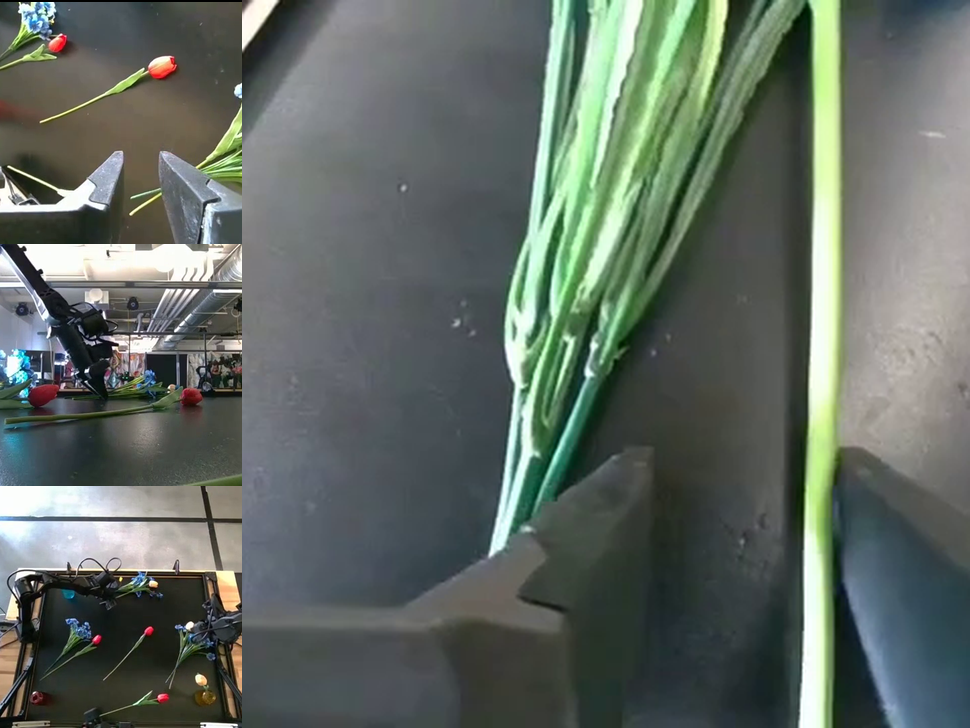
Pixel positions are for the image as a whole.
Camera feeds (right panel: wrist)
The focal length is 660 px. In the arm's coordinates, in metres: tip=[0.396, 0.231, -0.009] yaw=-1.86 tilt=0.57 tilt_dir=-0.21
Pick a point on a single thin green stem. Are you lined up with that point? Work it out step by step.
Single thin green stem: at (821, 304)
Going straight down, the gripper lands at: (752, 484)
Offset right in the picture: about 0.011 m
Offset up in the picture: about 0.028 m
Picture right, in the arm's axes = (cos(yaw), sin(yaw)) = (cos(-1.86), sin(-1.86)) = (-0.285, -0.958)
Picture up, in the arm's axes = (-sin(yaw), cos(yaw)) = (0.958, -0.285)
Move = offset right * picture right + offset up * picture up = 0.011 * (-0.285, -0.958) + 0.028 * (0.958, -0.285) = (0.024, -0.019) m
New position = tip + move = (0.396, 0.231) + (0.024, -0.019) = (0.420, 0.212) m
Distance to move = sqrt(0.024^2 + (-0.019)^2) = 0.031 m
Lined up (within 0.02 m)? 0.031 >= 0.02, so no
